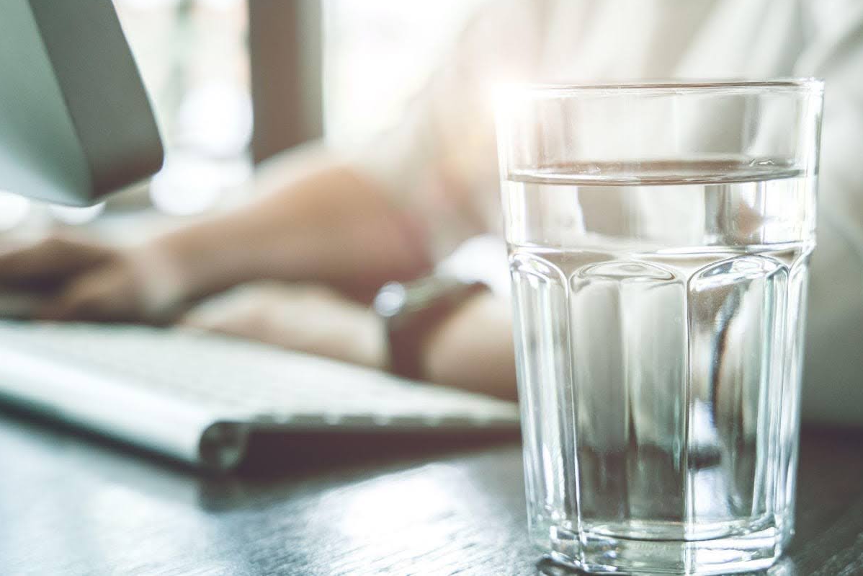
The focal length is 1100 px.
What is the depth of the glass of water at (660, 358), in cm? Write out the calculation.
Edge pixels: (660, 84), (672, 575)
True size ≈ 14.5 cm
Apparent size = √((672 − 660)² + (575 − 84)²) = 491 px
Distance from the camera = focal length × true size ÷ apparent size = 1100 × 14.5 ÷ 491 = 32.5 cm
